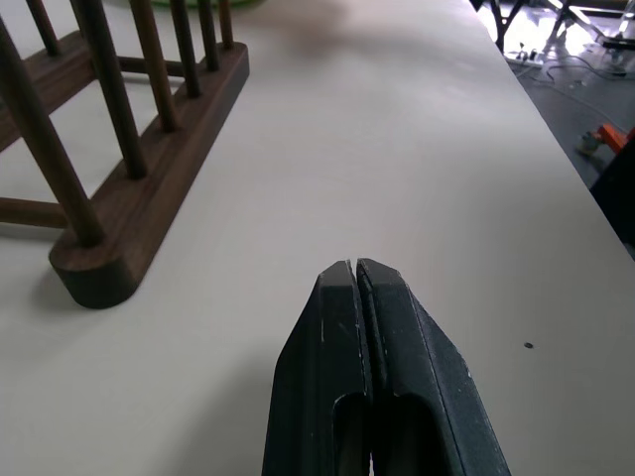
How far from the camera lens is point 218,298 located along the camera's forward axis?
13.6cm

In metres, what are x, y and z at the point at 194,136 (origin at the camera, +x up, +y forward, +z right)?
(0.047, 0.177, -0.055)

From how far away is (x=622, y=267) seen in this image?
0.163 metres

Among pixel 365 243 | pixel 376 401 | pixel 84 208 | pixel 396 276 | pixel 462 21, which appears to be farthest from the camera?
pixel 462 21

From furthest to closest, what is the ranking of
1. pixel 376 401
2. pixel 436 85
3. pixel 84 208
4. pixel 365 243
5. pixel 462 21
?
1. pixel 462 21
2. pixel 436 85
3. pixel 365 243
4. pixel 84 208
5. pixel 376 401

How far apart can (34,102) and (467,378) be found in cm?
11.5

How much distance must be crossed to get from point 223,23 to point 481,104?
0.583 feet

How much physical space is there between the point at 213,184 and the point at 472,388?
0.494 ft

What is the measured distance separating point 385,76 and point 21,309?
25.8 cm

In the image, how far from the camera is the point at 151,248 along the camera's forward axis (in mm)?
142

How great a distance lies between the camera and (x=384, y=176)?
195 millimetres

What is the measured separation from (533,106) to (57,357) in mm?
310

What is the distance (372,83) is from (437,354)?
0.247 metres

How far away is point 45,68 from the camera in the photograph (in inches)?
8.62

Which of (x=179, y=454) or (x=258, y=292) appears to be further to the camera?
(x=258, y=292)

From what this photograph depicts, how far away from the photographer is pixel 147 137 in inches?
6.70

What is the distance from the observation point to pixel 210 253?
152 millimetres

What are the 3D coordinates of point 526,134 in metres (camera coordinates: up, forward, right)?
(0.066, 0.243, 0.131)

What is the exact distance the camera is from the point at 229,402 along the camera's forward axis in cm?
10.9

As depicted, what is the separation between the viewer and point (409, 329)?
0.220 feet

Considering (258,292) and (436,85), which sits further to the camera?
(436,85)

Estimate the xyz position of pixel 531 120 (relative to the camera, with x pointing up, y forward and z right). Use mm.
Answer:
(80, 258, 143)

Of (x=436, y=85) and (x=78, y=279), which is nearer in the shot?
(x=78, y=279)
